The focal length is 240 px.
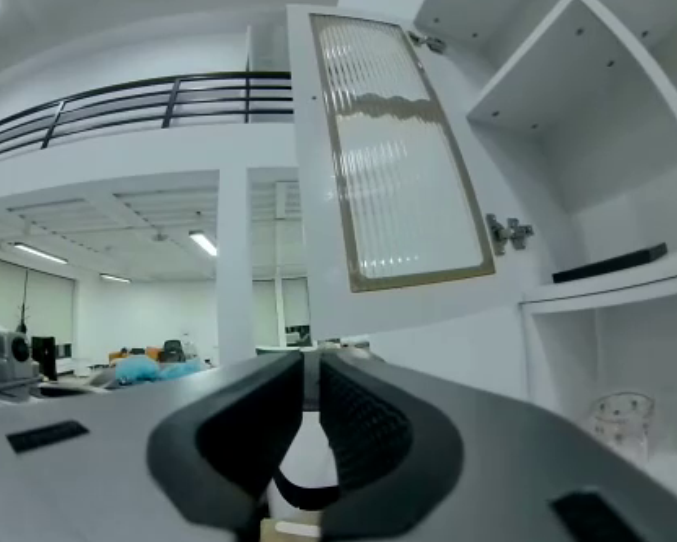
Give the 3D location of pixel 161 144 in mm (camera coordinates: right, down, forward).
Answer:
(-1417, -992, 1506)

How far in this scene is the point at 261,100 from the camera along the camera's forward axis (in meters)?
1.980

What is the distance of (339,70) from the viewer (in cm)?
32.4

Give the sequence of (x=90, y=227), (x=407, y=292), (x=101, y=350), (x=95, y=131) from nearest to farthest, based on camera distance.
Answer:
(x=407, y=292) → (x=95, y=131) → (x=90, y=227) → (x=101, y=350)

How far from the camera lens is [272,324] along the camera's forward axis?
19.904 ft

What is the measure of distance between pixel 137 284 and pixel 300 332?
13.525ft

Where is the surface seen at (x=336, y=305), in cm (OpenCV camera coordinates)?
(-0.2, 3.7, 26.4)

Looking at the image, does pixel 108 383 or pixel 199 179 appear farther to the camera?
pixel 199 179

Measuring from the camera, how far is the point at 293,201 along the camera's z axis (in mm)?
2469

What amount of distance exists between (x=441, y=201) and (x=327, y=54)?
31.8cm

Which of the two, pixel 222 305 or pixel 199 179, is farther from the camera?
pixel 199 179

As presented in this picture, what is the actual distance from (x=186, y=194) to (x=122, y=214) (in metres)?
0.813

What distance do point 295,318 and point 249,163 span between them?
497.0cm

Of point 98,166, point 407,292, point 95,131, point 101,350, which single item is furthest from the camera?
point 101,350

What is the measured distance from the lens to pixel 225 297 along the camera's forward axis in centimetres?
150.0

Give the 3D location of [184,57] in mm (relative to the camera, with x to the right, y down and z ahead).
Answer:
(-1917, -2660, 2029)

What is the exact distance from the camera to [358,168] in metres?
0.299

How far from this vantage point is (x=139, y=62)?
1.860 metres

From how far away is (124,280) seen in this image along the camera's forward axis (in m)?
4.477

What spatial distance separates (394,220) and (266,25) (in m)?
3.771

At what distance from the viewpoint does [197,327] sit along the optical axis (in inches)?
192.28

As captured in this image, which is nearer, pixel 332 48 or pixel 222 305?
pixel 332 48

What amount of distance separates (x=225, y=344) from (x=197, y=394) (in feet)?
5.303
